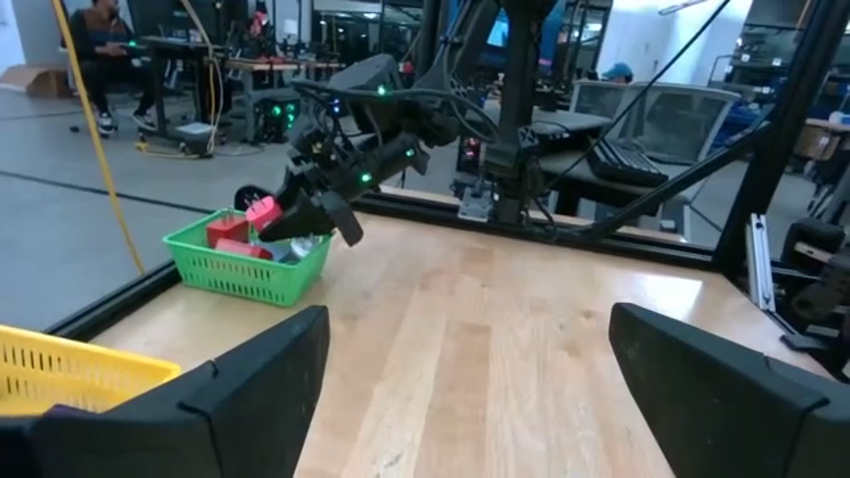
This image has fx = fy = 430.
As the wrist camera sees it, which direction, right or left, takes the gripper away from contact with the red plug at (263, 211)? right
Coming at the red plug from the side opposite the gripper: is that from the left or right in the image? left
